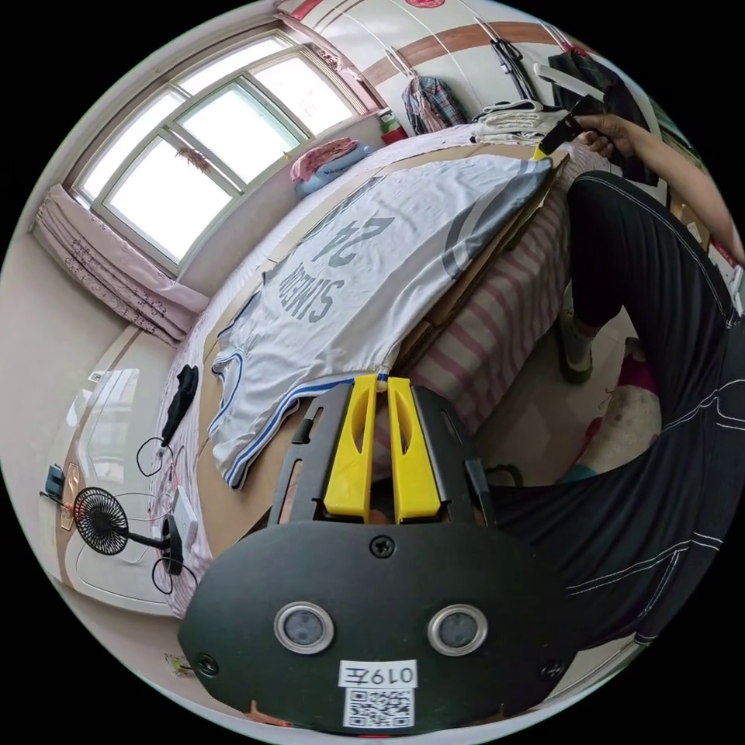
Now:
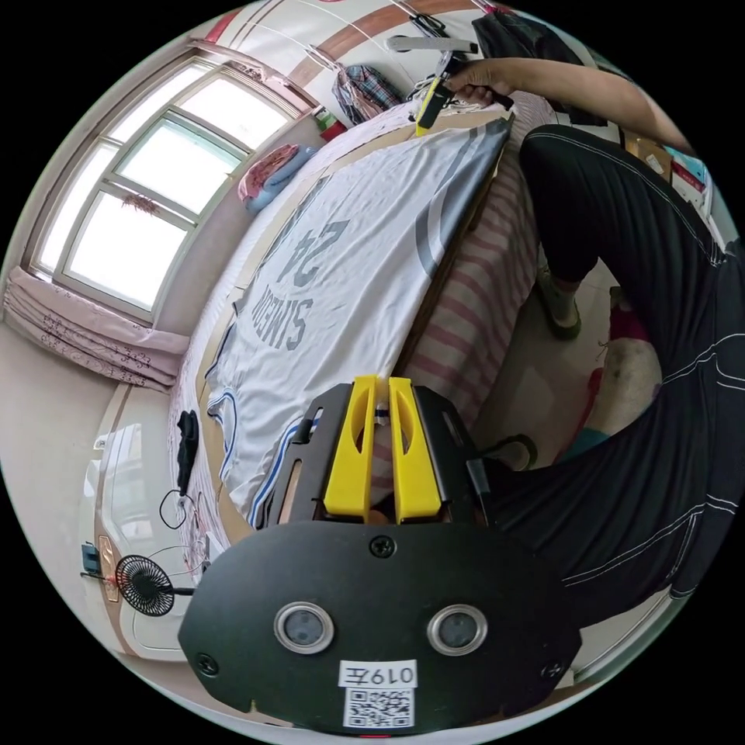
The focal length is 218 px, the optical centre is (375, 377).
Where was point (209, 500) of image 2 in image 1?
[190, 455]
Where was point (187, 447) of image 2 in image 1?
[181, 399]
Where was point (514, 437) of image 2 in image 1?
[504, 466]
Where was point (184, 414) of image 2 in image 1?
[186, 367]
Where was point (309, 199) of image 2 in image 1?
[358, 193]
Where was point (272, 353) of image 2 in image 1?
[292, 323]
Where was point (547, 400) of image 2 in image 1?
[544, 438]
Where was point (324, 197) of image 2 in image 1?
[374, 194]
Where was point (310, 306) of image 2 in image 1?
[340, 286]
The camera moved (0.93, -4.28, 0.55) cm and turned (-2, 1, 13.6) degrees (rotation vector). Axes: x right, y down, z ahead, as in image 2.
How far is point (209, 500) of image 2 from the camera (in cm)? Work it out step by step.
In image 1: (190, 455)
Lens distortion: too large to triangulate
Estimated depth ≈ 68.6 cm
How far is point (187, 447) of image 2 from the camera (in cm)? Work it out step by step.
In image 1: (181, 399)
Lens distortion: too large to triangulate
Estimated depth ≈ 91.9 cm
